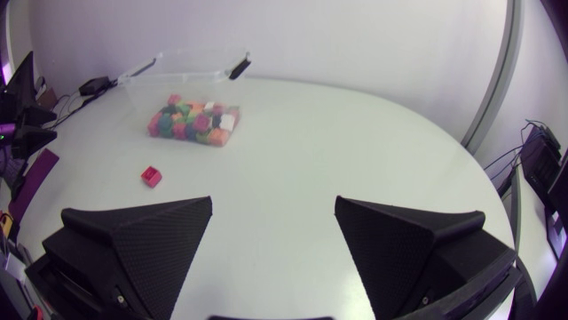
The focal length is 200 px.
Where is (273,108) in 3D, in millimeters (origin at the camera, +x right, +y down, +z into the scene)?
(-6, -117, 560)

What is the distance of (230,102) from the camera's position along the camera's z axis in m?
0.41

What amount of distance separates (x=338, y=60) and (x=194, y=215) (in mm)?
682

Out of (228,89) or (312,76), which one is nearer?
(228,89)

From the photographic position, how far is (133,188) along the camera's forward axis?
1.102ft

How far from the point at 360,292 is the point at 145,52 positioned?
42.88 inches

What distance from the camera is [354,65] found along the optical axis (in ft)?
2.03

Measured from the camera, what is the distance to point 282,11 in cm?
54.3

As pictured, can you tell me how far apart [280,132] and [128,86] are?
0.38 meters

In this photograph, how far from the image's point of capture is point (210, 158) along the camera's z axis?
408mm

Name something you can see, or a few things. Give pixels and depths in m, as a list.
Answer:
- container [185,59]: 0.463 m
- red brick [152,176]: 0.343 m

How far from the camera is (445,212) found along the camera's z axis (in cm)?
29.9

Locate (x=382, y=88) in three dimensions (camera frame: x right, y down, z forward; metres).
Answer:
(0.394, -0.226, 0.646)

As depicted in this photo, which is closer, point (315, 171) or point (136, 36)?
point (315, 171)

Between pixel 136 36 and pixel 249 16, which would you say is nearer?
pixel 249 16

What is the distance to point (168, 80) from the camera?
308mm

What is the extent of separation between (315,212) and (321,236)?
0.142ft

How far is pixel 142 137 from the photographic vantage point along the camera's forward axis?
1.510 feet
